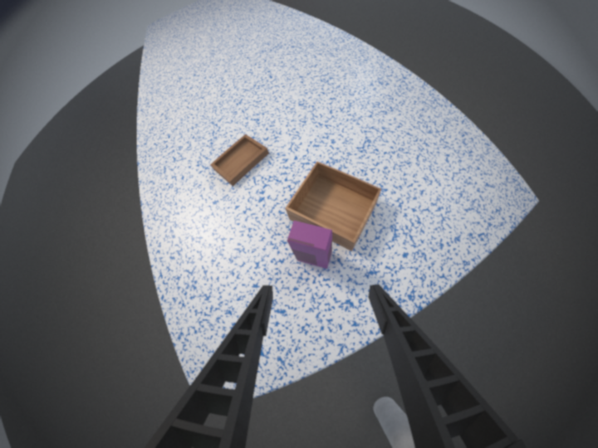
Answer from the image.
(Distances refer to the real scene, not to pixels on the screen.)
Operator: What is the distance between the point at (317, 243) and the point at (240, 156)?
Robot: 0.210 m
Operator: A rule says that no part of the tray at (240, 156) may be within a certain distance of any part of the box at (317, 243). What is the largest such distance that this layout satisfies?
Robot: 0.133 m
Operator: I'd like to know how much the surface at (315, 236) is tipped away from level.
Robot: 0°
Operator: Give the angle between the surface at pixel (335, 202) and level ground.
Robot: 0°
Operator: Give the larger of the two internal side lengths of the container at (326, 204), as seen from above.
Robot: 0.081 m
